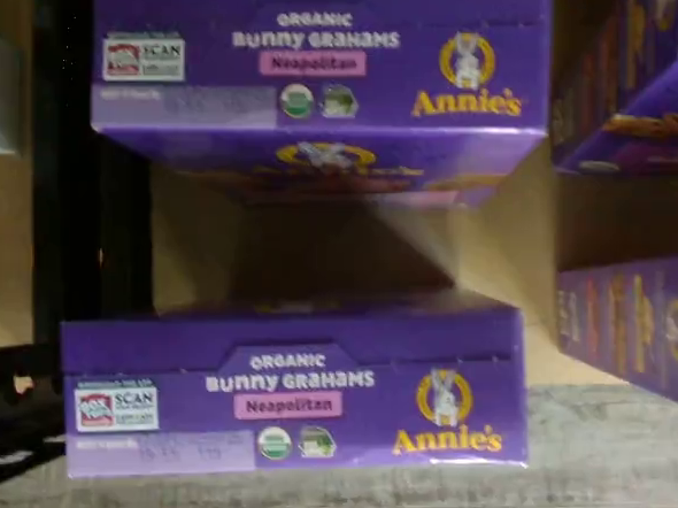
From the camera's viewpoint, the farther of point (633, 53) and point (100, 467) is point (633, 53).
Judging by eye, point (228, 410) is 20.4 cm from the camera.
In camera coordinates, point (135, 106) has a depth of 21.1 cm.
Along the camera's viewing axis, point (94, 426) is 20.8 cm out.
The depth of point (205, 145) is 22.9 cm.
